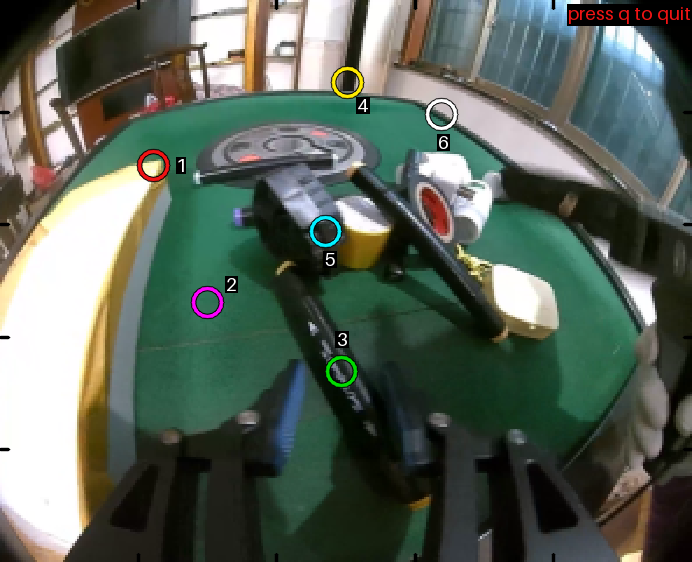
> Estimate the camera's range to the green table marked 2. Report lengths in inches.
5.7 in
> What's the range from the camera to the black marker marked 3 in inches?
4.7 in
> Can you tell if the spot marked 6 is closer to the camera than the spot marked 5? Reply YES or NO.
NO
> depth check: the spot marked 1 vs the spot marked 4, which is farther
the spot marked 4
